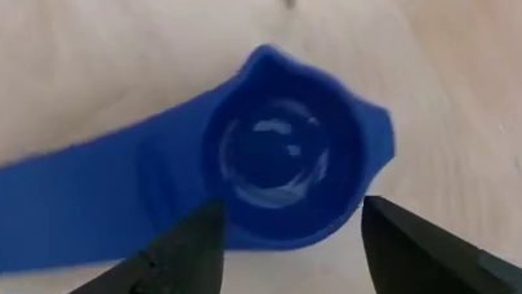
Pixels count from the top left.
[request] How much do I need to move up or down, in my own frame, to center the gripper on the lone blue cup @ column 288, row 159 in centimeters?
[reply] Up 0.7 cm
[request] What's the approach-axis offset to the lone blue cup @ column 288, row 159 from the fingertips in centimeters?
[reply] 1.9 cm
